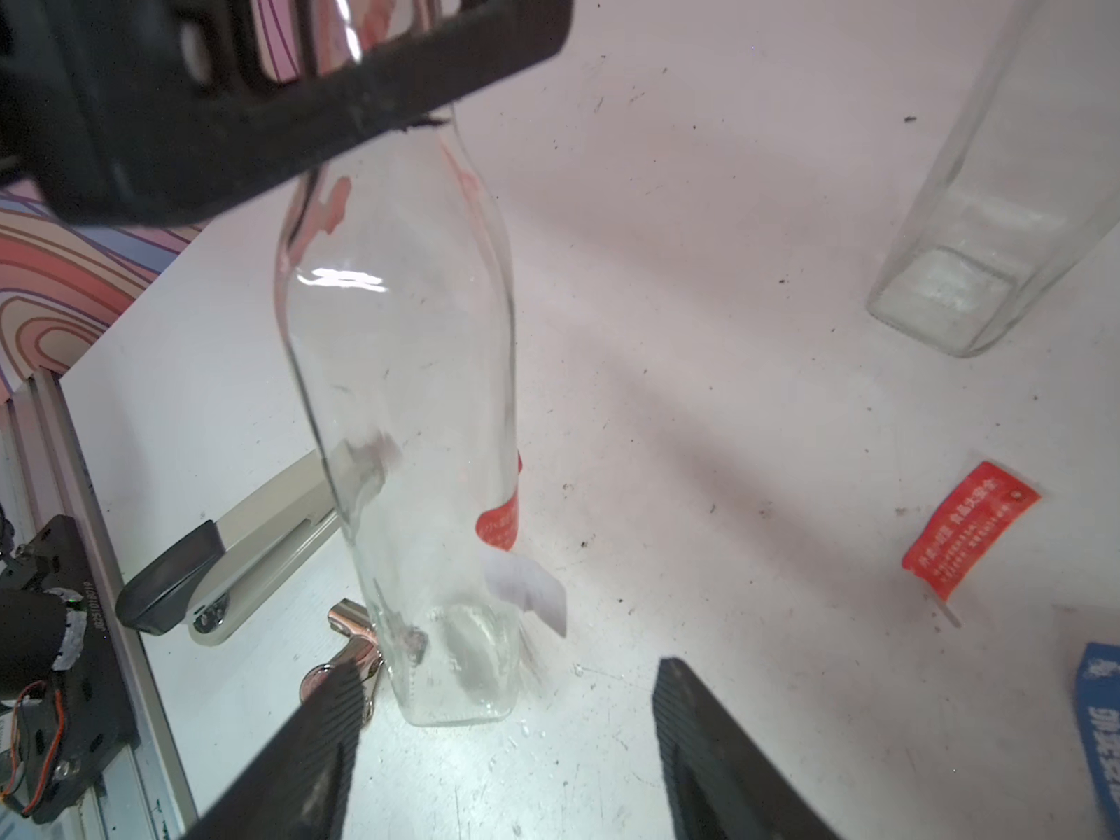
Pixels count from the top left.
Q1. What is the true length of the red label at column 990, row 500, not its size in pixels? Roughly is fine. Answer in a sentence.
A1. The overall length of the red label at column 990, row 500 works out to 0.06 metres.

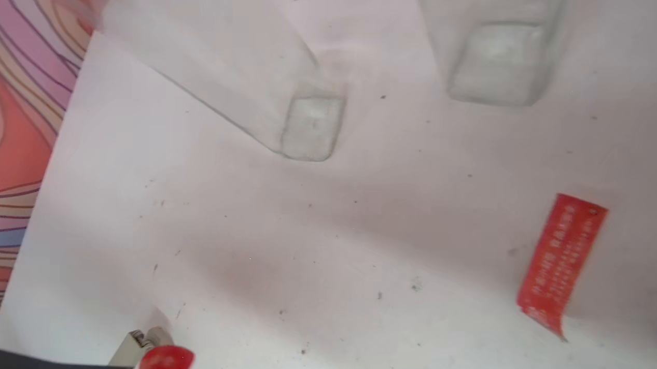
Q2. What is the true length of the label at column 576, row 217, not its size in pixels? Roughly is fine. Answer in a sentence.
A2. The overall length of the label at column 576, row 217 works out to 0.06 metres.

